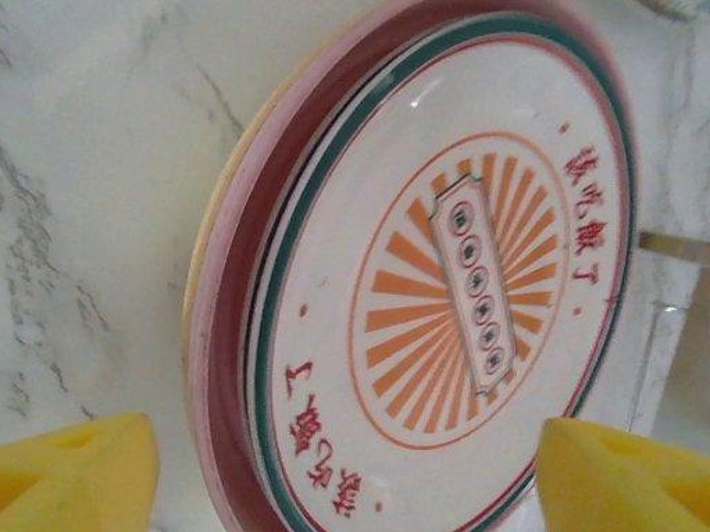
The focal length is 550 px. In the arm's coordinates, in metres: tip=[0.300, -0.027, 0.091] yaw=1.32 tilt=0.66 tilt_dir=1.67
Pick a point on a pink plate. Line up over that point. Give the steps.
Pink plate: at (225, 403)
Spot straight below the gripper: (250, 364)
Gap right in the picture ≈ -0.006 m
Gap up in the picture ≈ -0.010 m
Picture right, in the arm's axes = (cos(yaw), sin(yaw)) = (cos(1.32), sin(1.32)) = (0.248, 0.969)
Picture up, in the arm's axes = (-sin(yaw), cos(yaw)) = (-0.969, 0.248)
Move = gap right × picture right + gap up × picture up = -0.006 × (0.248, 0.969) + (-0.010) × (-0.969, 0.248) = (0.008, -0.008) m
Goal = tip + move = (0.300, -0.027) + (0.008, -0.008) = (0.308, -0.035) m
Length of the move = √(0.008² + (-0.008)²) = 0.011 m
Lined up before the move (within 0.02 m)? 0.011 < 0.02, so yes
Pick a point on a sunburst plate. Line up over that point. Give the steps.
Sunburst plate: at (455, 292)
Spot straight below the gripper: (250, 364)
Gap right in the picture ≈ 0.081 m
Gap up in the picture ≈ -0.003 m
Picture right, in the arm's axes = (cos(yaw), sin(yaw)) = (cos(1.32), sin(1.32)) = (0.248, 0.969)
Picture up, in the arm's axes = (-sin(yaw), cos(yaw)) = (-0.969, 0.248)
Move = gap right × picture right + gap up × picture up = 0.081 × (0.248, 0.969) + (-0.003) × (-0.969, 0.248) = (0.023, 0.078) m
Goal = tip + move = (0.300, -0.027) + (0.023, 0.078) = (0.323, 0.051) m
Length of the move = √(0.023² + 0.078²) = 0.081 m
Lined up before the move (within 0.02 m)? 0.081 ≥ 0.02, so no
